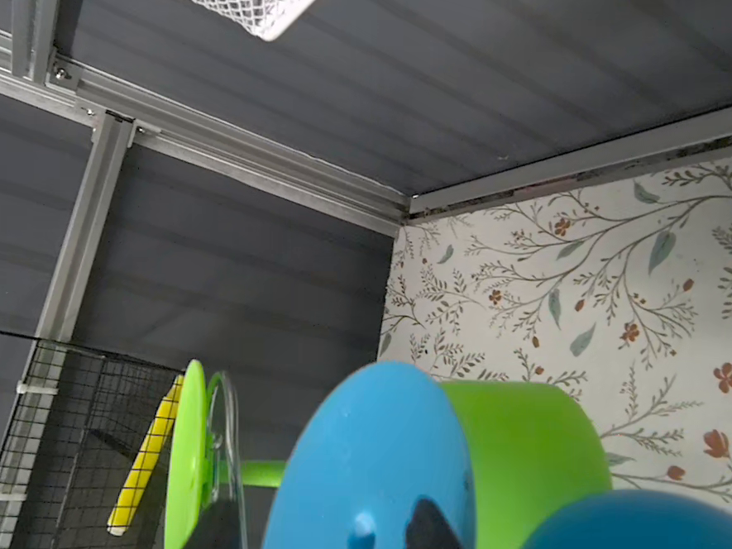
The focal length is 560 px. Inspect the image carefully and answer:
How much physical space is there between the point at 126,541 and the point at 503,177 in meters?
0.48

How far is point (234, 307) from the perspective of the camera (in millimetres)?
658

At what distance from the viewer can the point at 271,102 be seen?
555mm

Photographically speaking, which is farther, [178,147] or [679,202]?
[178,147]

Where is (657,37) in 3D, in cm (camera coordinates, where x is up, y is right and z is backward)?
(14.9, 19.2, -37.4)

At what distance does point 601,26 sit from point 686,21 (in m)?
0.05

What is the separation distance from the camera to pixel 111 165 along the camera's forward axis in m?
0.56

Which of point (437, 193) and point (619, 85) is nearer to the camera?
point (619, 85)

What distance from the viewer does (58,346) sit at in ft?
1.73

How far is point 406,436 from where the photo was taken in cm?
12.9

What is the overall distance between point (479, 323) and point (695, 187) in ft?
0.75

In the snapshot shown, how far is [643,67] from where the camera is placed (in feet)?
1.34

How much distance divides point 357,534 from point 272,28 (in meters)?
0.15

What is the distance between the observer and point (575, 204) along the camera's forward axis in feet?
1.67

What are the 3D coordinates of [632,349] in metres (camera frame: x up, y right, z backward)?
(-0.049, 0.196, -0.442)

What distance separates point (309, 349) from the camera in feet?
2.34

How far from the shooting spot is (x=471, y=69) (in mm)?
443

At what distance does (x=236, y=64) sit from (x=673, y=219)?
38.1 cm

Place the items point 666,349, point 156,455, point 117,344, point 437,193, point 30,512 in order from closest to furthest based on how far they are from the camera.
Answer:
point 666,349
point 156,455
point 30,512
point 117,344
point 437,193

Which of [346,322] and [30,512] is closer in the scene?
[30,512]

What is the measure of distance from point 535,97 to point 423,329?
279 millimetres

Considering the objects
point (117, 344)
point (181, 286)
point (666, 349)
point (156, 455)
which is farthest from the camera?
point (181, 286)

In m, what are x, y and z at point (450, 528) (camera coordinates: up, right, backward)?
(-0.035, 0.012, -0.089)
